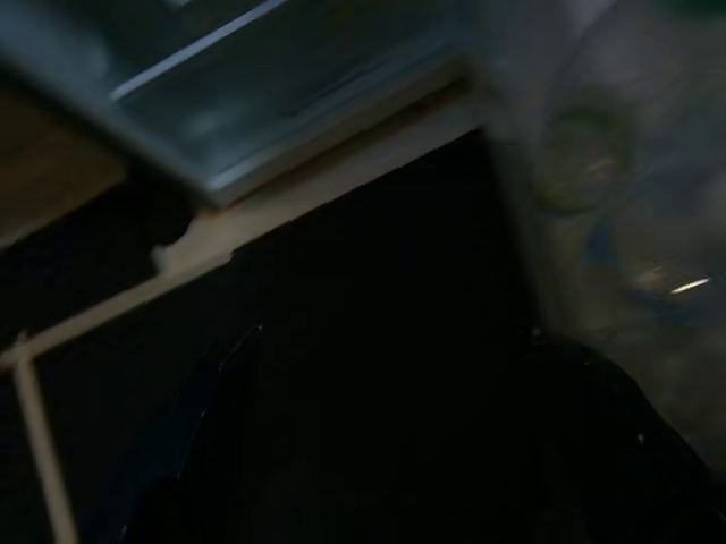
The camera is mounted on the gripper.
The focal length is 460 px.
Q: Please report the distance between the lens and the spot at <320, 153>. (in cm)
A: 66.9 cm.
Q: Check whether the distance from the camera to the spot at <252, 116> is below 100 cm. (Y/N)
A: Y.
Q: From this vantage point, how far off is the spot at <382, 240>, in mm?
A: 644 mm.
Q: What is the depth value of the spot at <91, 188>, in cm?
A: 70.8 cm.
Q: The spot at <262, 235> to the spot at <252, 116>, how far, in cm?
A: 17.2 cm.
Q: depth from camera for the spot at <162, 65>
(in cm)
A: 45.7 cm.
